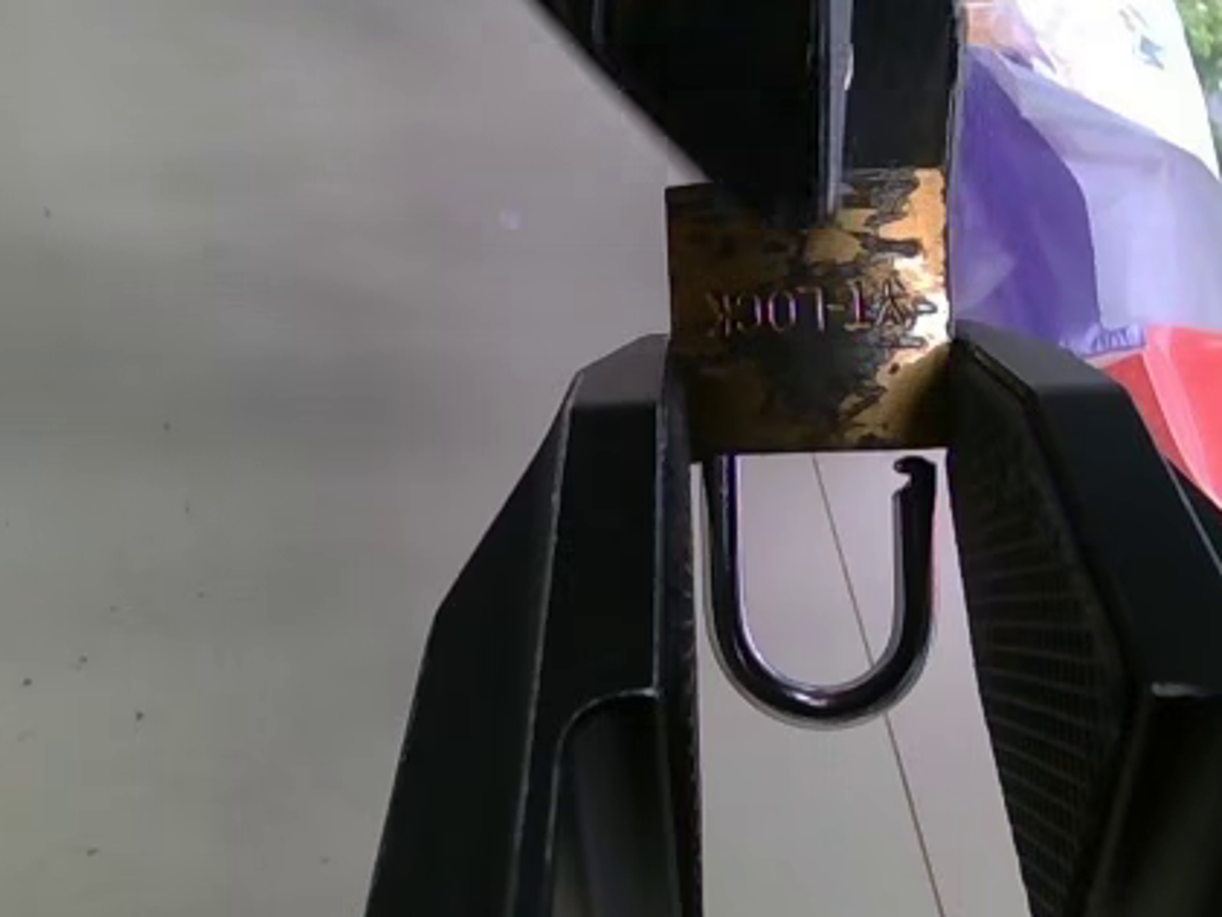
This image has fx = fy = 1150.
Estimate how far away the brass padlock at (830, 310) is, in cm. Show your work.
Real size ≈ 2.3 cm
Endpoints: (673, 315), (946, 307)
Size in the image = √((946 - 673)² + (315 - 307)²) = 273 px
Distance = focal length · real size / size in the image = 1150 · 2.3 / 273 = 9.7 cm
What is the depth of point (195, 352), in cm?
20.8
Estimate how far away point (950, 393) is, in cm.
9.4
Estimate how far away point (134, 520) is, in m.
0.186
